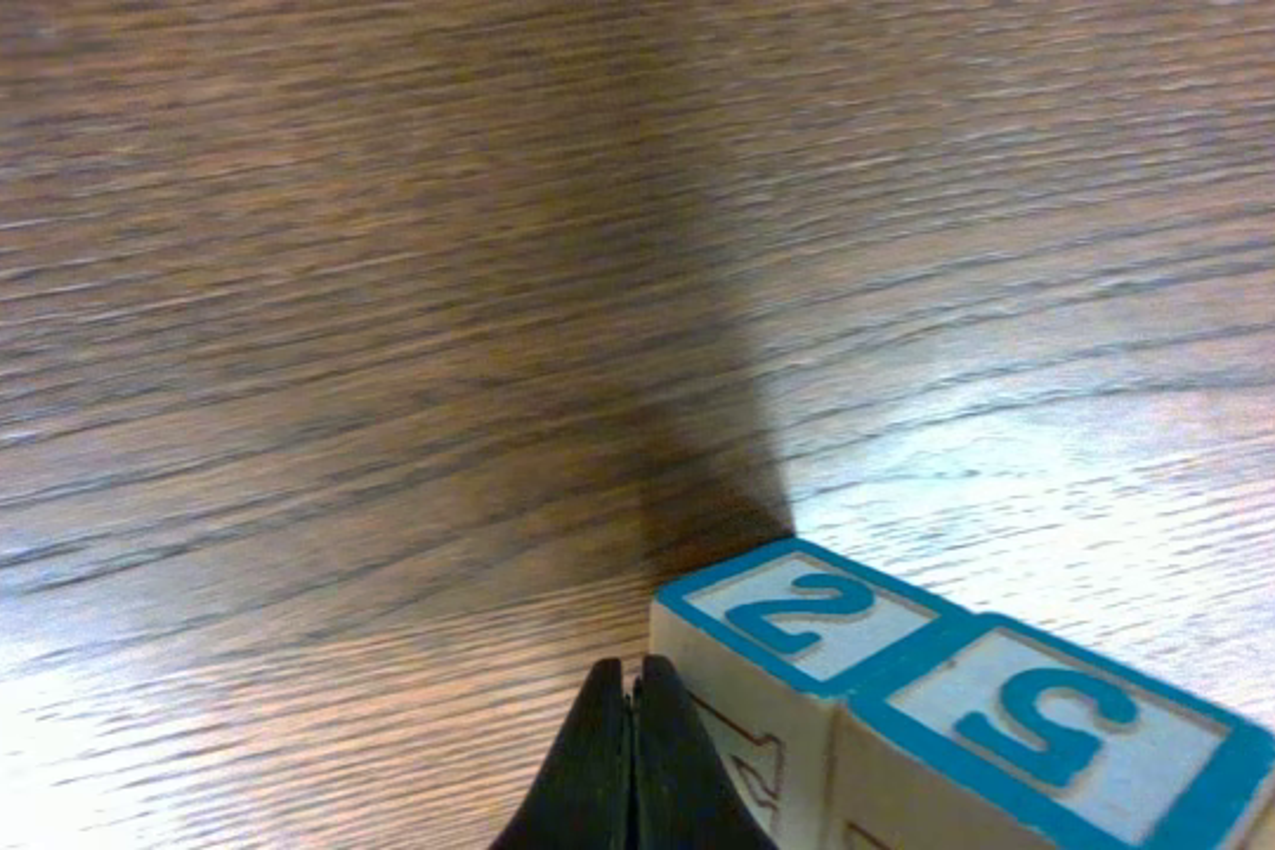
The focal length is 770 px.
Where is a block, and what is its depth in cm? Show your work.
Location: (1014, 744)
Opposite edges: (834, 731), (1269, 731)
Size in the image = 1269 - 834 = 435 px
Physical size ≈ 3.9 cm
Depth = focal length * physical size / size in the image = 770 * 3.9 / 435 = 6.9 cm
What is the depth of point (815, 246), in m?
0.104
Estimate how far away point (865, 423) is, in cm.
11.3
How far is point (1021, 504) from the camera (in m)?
0.124
